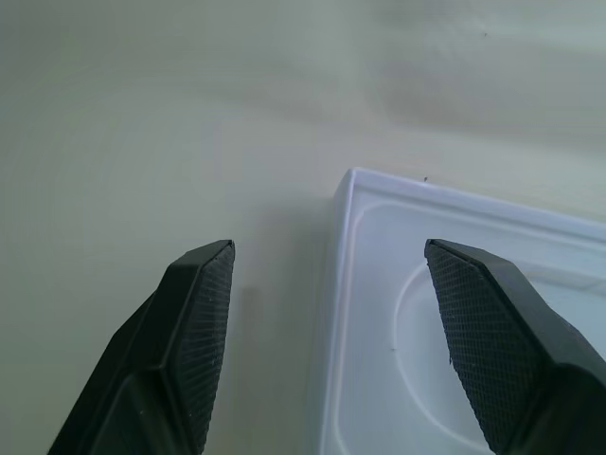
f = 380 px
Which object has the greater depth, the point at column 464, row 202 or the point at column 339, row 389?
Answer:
point at column 464, row 202
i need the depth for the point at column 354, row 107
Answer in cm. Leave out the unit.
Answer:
15.7
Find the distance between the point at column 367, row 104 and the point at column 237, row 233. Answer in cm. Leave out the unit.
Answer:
8.2
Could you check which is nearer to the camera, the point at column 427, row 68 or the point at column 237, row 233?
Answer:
point at column 237, row 233
